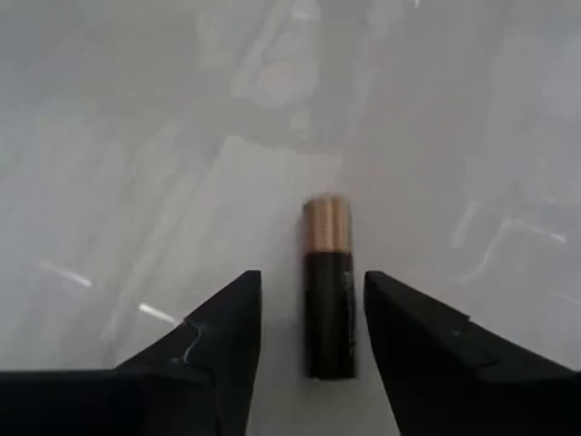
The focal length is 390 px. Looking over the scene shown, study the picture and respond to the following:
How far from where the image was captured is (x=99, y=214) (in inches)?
4.63

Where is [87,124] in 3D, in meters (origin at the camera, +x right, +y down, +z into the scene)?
(-0.068, -0.031, 0.128)

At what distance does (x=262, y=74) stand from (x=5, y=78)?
8.9 centimetres

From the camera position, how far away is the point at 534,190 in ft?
0.457

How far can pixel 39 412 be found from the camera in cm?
3.5

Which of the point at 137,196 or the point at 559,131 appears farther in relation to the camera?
the point at 559,131

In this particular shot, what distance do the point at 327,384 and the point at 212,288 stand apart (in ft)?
0.137

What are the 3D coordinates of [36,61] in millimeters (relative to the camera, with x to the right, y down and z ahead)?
(-90, -55, 135)

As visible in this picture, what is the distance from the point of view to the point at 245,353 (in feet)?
0.260

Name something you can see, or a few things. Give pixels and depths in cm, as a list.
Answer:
- single battery (326, 291): 10.8 cm

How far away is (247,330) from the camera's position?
0.081 meters

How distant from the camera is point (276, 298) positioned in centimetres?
11.5

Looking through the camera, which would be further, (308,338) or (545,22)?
(545,22)

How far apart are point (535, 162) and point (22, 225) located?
0.172 metres

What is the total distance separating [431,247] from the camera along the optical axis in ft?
0.416

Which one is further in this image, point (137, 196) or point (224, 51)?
point (224, 51)

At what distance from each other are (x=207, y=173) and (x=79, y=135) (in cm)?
4.5

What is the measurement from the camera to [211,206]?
123mm
